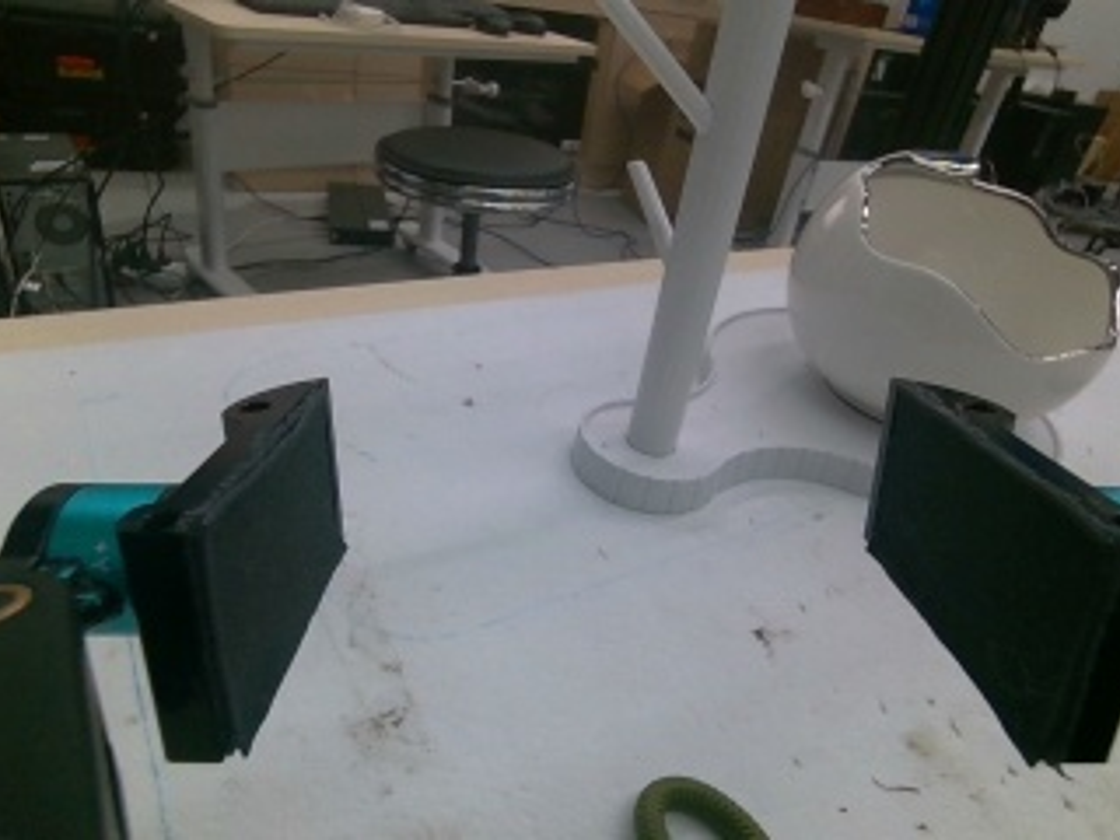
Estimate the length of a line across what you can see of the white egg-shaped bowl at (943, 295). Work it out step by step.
Actual span ≈ 14.3 cm
Edges: (789, 285), (1118, 285)
Apparent span = 1118 − 789 = 329 px
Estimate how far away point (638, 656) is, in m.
0.222
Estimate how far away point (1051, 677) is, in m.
0.070
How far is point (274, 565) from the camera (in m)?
0.082
